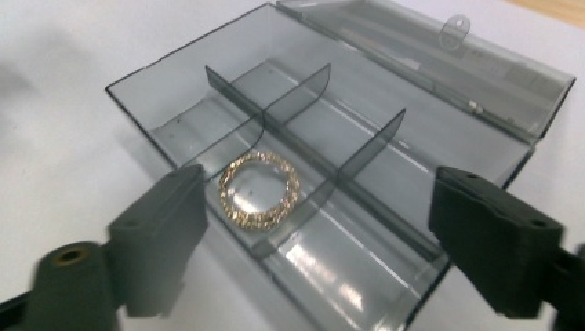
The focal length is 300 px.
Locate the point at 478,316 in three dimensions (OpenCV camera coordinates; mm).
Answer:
(85, 69, 135)

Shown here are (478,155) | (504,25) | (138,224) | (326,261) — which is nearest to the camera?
(138,224)

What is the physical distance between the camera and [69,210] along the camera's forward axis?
0.173 metres

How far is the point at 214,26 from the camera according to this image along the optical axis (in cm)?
26.8

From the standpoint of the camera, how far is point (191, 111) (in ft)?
0.693

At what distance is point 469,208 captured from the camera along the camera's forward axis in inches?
3.04

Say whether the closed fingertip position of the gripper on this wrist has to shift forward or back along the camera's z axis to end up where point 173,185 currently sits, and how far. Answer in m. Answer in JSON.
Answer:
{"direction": "back", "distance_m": 0.031}

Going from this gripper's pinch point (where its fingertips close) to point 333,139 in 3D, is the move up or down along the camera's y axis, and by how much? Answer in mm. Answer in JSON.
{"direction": "up", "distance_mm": 23}

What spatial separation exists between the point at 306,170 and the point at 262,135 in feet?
0.125

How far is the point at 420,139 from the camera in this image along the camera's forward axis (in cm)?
18.9

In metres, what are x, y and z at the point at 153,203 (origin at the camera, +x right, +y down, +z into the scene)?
(-0.034, 0.009, 0.073)

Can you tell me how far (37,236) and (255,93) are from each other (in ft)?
0.514

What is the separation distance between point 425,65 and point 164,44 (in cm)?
21.5

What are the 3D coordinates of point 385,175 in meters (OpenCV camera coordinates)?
(0.055, 0.006, 0.176)

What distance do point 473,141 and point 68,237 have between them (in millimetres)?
245

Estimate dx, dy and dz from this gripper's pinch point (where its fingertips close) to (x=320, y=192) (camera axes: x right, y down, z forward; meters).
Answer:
(0.006, 0.007, 0.040)

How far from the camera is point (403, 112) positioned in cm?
17.2

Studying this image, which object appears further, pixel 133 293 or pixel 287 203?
pixel 287 203

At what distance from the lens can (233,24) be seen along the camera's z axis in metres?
0.197

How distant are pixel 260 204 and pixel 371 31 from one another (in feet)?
0.606

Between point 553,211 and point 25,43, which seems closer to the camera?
point 553,211

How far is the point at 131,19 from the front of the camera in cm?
28.0

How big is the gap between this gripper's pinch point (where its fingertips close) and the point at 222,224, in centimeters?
4.0

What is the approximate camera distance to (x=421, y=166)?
179mm

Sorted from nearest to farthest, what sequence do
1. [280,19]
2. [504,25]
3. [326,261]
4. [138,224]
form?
[138,224]
[326,261]
[280,19]
[504,25]

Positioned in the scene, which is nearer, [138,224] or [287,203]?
[138,224]

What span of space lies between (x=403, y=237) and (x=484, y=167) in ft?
0.245
